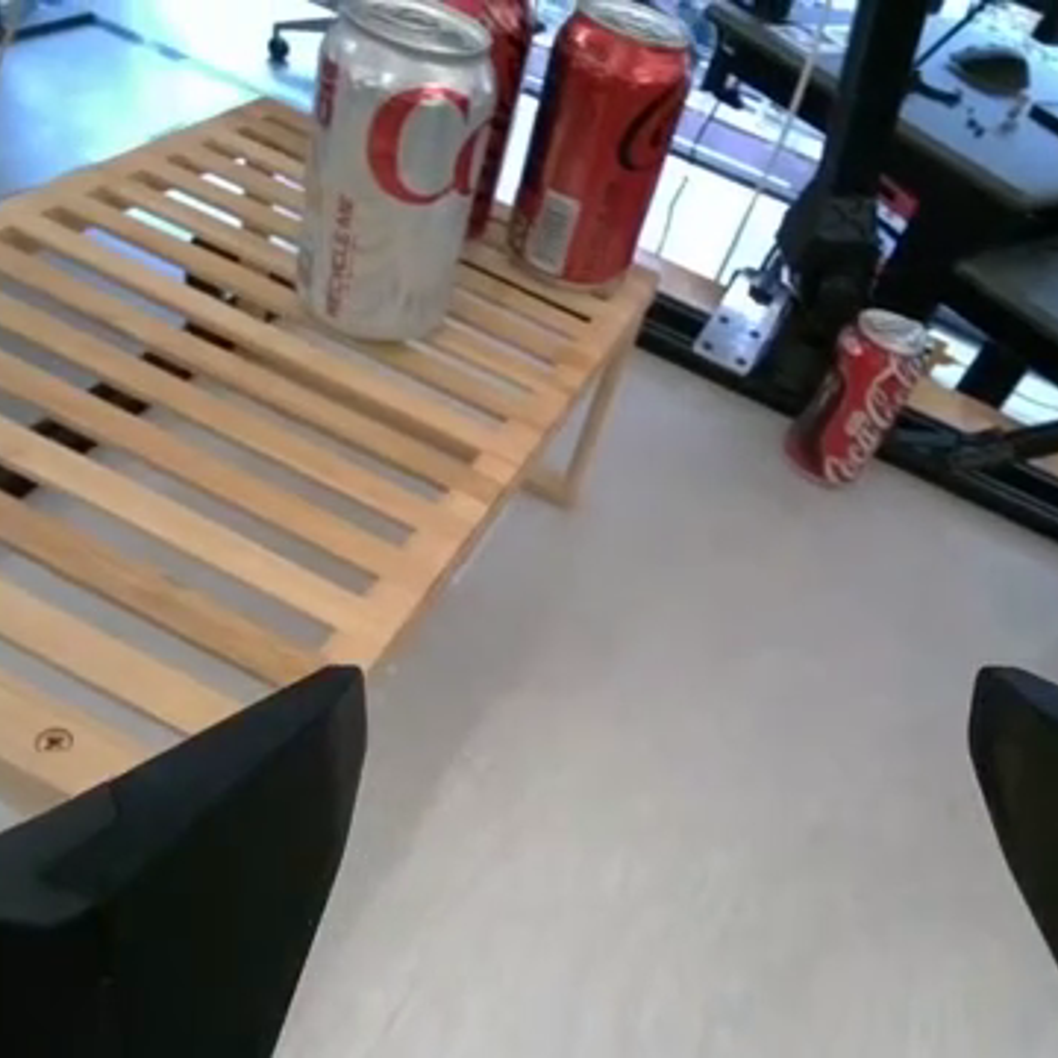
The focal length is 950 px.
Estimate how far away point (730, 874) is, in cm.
46.9
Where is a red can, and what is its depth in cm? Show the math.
Pixel: (839, 430)
Edges: (810, 474), (904, 317)
Apparent size = sqrt((904 - 810)**2 + (474 - 317)**2) = 183 px
True size ~ 13.0 cm
Depth = focal length * true size / apparent size = 950 * 13.0 / 183 = 67.5 cm
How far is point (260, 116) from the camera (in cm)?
50.8
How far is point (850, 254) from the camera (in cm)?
68.8
